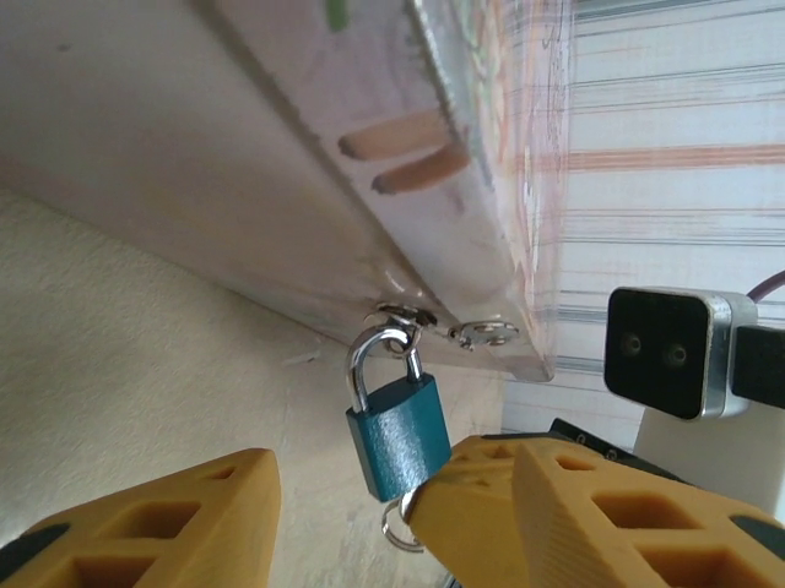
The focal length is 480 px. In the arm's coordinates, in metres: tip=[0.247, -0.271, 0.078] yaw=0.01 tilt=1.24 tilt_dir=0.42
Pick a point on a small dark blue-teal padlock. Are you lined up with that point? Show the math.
Small dark blue-teal padlock: pixel (396, 423)
Spot straight below the gripper: (149, 423)
Offset right in the picture ≈ 0.021 m
Offset up in the picture ≈ 0.001 m
Picture right, in the arm's axes = (cos(yaw), sin(yaw)) = (cos(0.01), sin(0.01)) = (1.000, 0.010)
Picture up, in the arm's axes = (-sin(yaw), cos(yaw)) = (-0.010, 1.000)
Move = offset right × picture right + offset up × picture up = 0.021 × (1.000, 0.010) + 0.001 × (-0.010, 1.000) = (0.021, 0.001) m
Goal = tip + move = (0.247, -0.271) + (0.021, 0.001) = (0.268, -0.270) m
Distance to move = √(0.021² + 0.001²) = 0.021 m
Lined up (within 0.02 m)? 0.021 ≥ 0.02, so no
